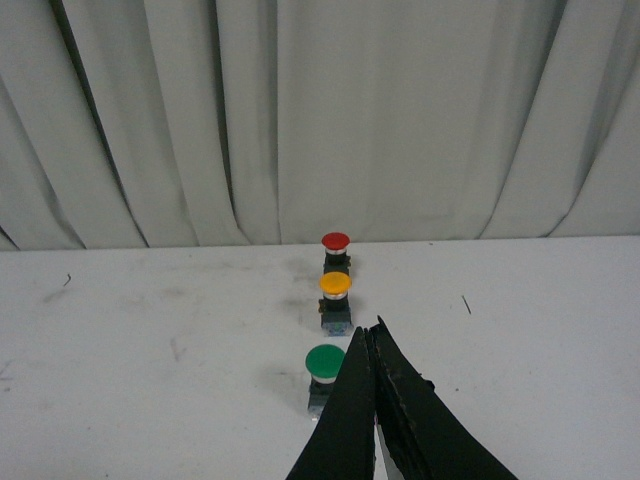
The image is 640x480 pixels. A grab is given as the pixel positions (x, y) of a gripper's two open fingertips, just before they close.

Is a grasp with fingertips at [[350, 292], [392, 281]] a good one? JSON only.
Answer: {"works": false, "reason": "finger_hits_object"}

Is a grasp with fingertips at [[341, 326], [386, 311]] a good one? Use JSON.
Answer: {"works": false, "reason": "misses"}

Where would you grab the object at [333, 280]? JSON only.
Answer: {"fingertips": [[311, 301], [359, 301]]}

